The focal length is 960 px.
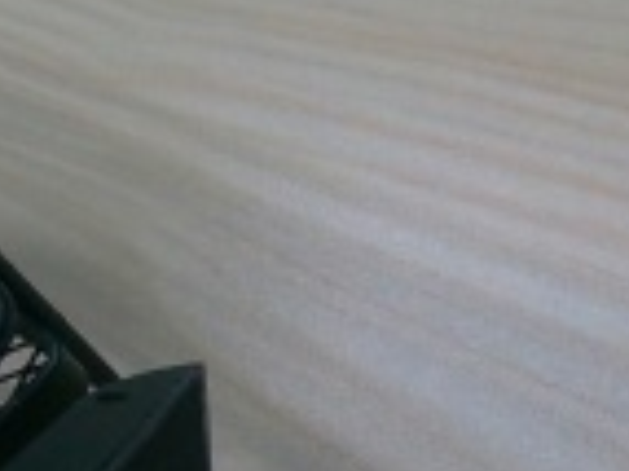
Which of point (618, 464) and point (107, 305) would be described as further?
point (107, 305)

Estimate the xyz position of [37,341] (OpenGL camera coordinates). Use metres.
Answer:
(-0.027, -0.011, -0.101)

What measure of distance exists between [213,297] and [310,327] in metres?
0.017

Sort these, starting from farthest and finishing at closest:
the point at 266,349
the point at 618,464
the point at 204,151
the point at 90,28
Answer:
the point at 90,28 → the point at 204,151 → the point at 266,349 → the point at 618,464

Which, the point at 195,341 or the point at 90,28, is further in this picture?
the point at 90,28

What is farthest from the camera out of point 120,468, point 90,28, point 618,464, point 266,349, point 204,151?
point 90,28

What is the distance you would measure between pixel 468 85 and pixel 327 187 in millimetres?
29

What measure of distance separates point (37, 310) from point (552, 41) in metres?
0.100

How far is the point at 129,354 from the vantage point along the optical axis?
143mm

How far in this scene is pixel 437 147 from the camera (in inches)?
6.01

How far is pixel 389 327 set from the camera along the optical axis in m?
0.133

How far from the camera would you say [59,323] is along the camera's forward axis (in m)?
0.102

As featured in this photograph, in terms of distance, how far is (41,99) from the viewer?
0.614 feet

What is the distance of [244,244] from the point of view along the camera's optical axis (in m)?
0.150

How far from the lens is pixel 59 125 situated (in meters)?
0.181

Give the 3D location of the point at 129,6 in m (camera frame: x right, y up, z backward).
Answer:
(-0.034, 0.044, -0.199)

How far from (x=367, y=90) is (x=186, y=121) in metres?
0.032

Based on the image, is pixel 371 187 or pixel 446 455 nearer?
pixel 446 455

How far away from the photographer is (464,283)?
0.440ft

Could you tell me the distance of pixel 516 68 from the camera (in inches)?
6.28

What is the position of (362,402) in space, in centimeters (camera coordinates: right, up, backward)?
(0.7, -2.2, -12.6)

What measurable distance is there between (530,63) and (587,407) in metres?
0.066
